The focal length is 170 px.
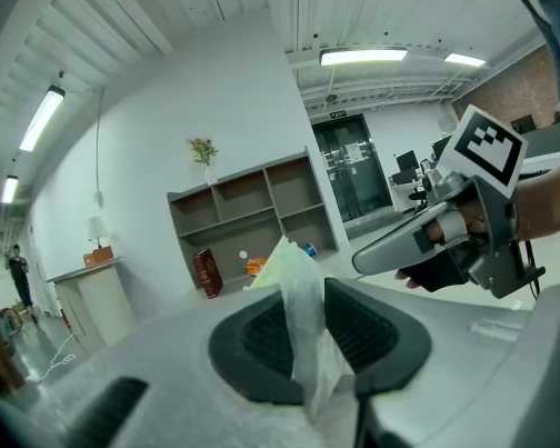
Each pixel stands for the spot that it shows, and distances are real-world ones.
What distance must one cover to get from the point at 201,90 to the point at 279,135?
0.732m

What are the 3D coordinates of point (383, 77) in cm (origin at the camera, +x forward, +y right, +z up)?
(194.8, 179.3, 262.0)

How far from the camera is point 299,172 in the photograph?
0.961 metres

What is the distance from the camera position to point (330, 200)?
98.3 cm

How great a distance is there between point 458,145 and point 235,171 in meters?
1.079

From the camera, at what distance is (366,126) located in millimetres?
3133

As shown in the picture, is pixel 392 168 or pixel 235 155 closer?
pixel 235 155

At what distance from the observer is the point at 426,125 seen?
112.52 inches

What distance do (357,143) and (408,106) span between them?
1925 mm

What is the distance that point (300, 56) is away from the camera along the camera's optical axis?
146.5 cm

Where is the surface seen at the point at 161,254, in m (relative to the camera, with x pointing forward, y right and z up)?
(1.172, -0.890, -0.242)

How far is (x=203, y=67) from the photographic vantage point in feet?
3.154

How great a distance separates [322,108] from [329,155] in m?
1.038

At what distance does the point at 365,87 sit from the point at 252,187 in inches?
118.26

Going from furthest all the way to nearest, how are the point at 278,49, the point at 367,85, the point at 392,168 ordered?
the point at 392,168, the point at 367,85, the point at 278,49

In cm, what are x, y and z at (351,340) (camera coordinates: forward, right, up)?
(8.6, 4.0, -7.1)

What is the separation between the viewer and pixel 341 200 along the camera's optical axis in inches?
138.36

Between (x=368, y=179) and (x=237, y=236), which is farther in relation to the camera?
(x=368, y=179)

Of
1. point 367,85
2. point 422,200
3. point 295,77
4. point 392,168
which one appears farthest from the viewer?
point 392,168

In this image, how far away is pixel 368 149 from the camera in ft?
10.726

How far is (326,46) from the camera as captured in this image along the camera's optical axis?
4.522ft

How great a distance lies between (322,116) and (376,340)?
11.813 ft

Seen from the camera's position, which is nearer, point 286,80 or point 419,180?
point 286,80
